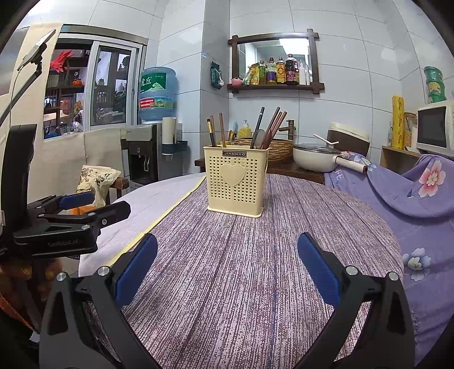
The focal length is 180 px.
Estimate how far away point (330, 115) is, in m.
1.041
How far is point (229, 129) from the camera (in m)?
1.449
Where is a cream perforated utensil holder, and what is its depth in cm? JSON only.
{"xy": [235, 169], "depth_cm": 37.4}
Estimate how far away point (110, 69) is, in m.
0.904
